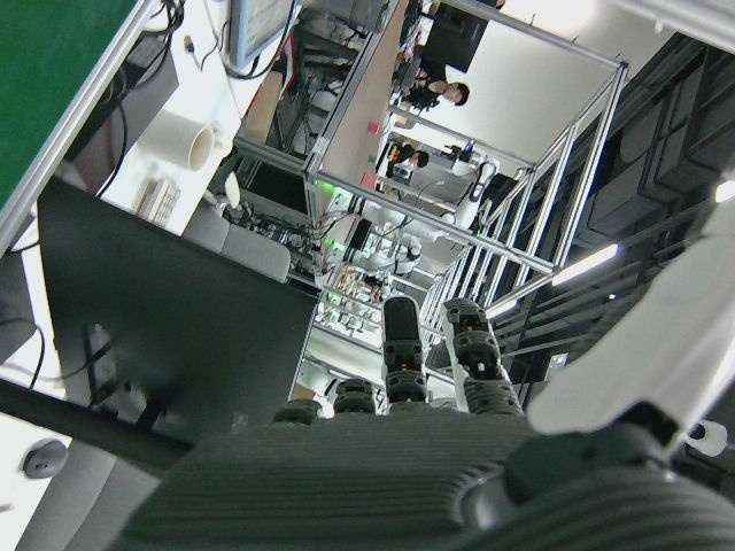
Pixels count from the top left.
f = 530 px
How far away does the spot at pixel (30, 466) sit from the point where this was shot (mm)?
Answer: roughly 954 mm
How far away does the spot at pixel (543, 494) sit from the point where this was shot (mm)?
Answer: roughly 72 mm
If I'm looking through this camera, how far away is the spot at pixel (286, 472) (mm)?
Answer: roughly 86 mm
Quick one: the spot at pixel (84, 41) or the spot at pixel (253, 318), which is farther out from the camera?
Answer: the spot at pixel (253, 318)
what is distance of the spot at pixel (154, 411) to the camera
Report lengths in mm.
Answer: roughly 667 mm
